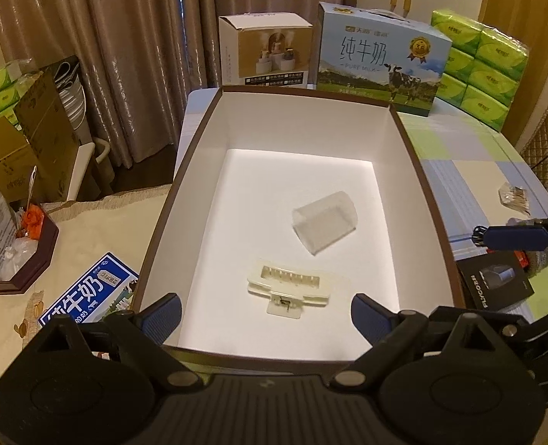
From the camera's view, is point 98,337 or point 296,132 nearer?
point 98,337

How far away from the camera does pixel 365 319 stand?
122mm

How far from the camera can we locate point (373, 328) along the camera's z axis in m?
0.113

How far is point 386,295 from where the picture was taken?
0.300 m

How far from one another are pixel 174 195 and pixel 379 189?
0.291 meters

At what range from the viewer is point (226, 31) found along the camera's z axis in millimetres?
394

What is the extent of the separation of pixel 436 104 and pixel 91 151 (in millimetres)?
1236

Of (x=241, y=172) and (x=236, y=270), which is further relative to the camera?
(x=241, y=172)

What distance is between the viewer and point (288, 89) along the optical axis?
36.0cm

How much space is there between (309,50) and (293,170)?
8.54 inches

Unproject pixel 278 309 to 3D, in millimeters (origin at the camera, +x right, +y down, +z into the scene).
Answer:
(5, 88, 281)

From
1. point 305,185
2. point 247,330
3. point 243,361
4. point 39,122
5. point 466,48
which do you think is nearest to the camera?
point 243,361

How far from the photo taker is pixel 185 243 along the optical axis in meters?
0.274

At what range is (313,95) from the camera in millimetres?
359

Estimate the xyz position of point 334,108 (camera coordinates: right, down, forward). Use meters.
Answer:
(0.084, -0.158, 0.369)

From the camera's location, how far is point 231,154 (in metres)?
0.429

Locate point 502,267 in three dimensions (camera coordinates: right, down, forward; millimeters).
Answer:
(290, 55, 274)

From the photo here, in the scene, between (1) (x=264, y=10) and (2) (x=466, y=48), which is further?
(1) (x=264, y=10)

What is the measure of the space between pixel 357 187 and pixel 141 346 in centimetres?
37.6

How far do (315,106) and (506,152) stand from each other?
20.45 inches

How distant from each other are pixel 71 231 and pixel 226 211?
58.7 centimetres

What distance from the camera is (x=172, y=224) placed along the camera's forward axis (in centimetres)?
23.6

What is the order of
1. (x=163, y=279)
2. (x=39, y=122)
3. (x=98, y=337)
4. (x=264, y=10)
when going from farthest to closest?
1. (x=264, y=10)
2. (x=39, y=122)
3. (x=163, y=279)
4. (x=98, y=337)
